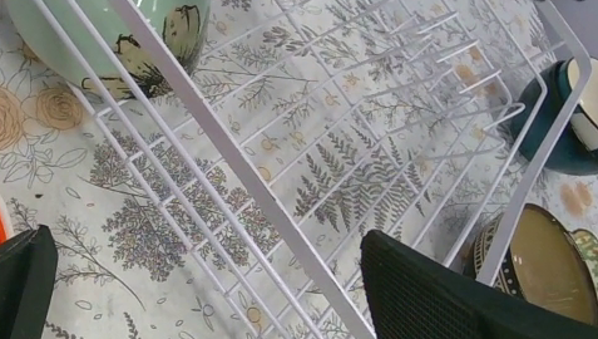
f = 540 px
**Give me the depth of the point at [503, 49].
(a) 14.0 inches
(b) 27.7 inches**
b

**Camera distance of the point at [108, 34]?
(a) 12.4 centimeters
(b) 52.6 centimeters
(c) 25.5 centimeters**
c

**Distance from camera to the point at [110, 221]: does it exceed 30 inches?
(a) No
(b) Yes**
a

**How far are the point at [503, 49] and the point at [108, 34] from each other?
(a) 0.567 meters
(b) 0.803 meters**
a

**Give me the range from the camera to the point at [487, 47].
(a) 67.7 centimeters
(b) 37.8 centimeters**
a

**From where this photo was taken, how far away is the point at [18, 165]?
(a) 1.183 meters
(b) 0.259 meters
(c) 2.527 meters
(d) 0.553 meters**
b

